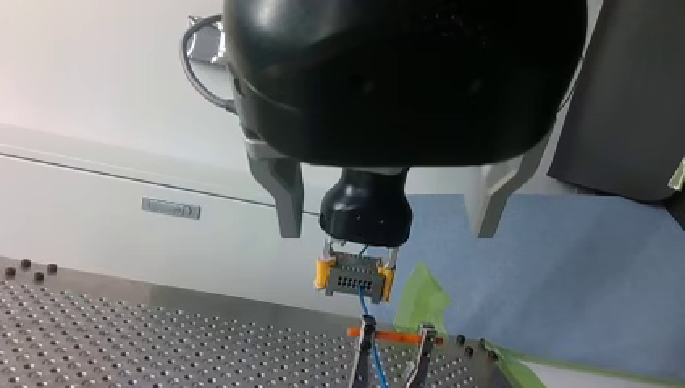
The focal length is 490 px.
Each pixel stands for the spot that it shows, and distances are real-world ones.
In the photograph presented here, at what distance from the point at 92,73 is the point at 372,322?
3.991 feet

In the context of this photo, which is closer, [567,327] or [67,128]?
[567,327]

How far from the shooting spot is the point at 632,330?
801 mm

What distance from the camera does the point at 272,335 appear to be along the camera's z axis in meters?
0.528

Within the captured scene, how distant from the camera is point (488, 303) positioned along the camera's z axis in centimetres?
84.8

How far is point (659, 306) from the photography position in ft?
2.759

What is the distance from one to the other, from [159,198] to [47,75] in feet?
1.504

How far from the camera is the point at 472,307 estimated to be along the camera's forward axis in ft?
2.752

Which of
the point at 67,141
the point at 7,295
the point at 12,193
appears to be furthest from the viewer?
the point at 67,141

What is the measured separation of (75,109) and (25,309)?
865 mm

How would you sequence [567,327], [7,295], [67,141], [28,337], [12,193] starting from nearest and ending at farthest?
[28,337] < [7,295] < [567,327] < [12,193] < [67,141]

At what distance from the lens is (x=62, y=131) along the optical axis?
3.935 ft

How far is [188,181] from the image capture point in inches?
40.72

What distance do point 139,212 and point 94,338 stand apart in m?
0.623

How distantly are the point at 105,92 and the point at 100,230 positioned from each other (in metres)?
0.364

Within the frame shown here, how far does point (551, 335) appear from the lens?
0.793 meters

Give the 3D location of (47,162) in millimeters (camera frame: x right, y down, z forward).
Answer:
(-609, -95, 999)

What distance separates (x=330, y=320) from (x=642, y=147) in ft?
2.829

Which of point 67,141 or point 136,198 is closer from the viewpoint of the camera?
point 136,198

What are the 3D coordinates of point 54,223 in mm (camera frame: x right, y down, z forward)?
(-612, 30, 1025)

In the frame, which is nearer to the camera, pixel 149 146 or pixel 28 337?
pixel 28 337

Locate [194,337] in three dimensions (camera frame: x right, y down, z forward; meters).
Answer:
(-0.153, 0.128, 0.492)

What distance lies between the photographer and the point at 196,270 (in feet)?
3.495
